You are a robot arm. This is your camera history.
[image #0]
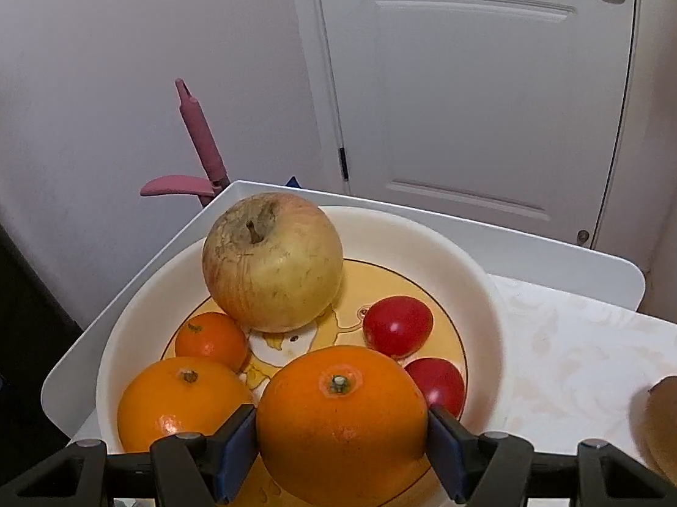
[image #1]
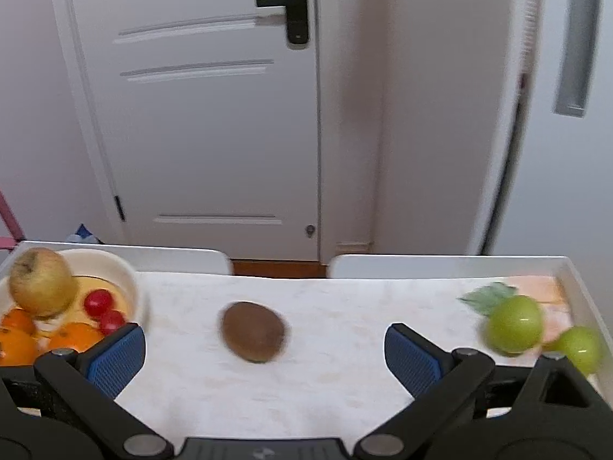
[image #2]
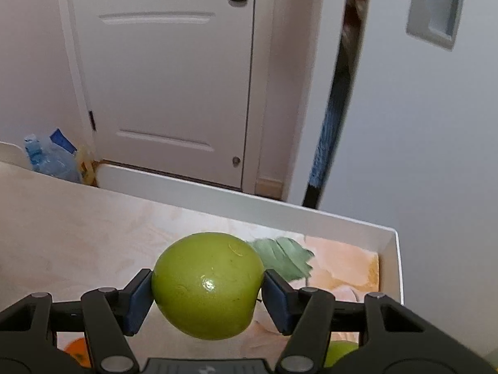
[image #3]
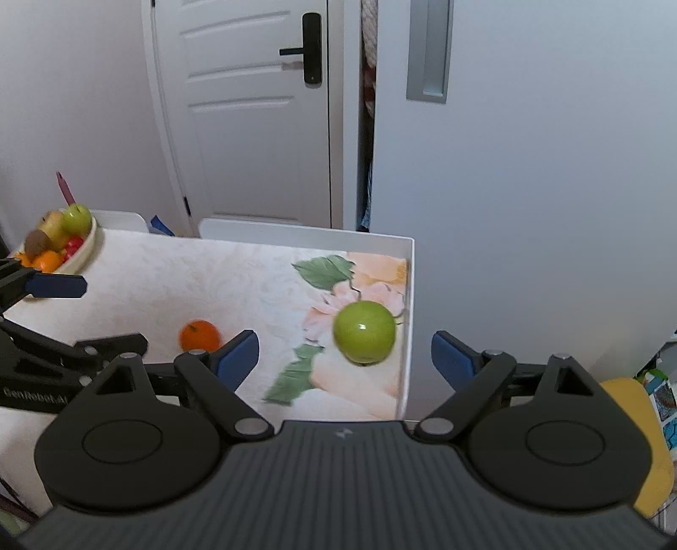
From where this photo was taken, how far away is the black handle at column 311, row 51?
92.8 centimeters
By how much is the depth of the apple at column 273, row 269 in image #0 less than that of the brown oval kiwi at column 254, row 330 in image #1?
13.3 centimeters
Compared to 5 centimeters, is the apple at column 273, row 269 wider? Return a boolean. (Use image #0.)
True
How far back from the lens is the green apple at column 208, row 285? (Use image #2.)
11.6 centimeters
